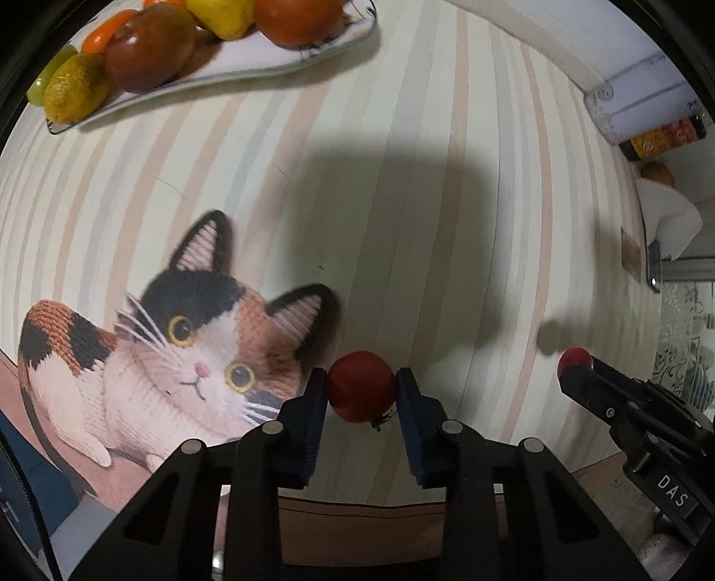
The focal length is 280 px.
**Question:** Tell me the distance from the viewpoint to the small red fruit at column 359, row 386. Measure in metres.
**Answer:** About 0.104m.

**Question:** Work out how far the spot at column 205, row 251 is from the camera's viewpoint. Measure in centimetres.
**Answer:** I'd estimate 11.9cm.

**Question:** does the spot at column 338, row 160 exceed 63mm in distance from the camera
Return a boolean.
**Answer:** True

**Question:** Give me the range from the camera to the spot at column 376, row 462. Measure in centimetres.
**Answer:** The camera is 13.8cm from the spot at column 376, row 462.

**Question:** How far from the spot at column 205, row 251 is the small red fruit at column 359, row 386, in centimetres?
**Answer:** About 9.7cm, straight-line.

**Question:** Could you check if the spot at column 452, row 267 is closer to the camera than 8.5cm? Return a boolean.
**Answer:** False

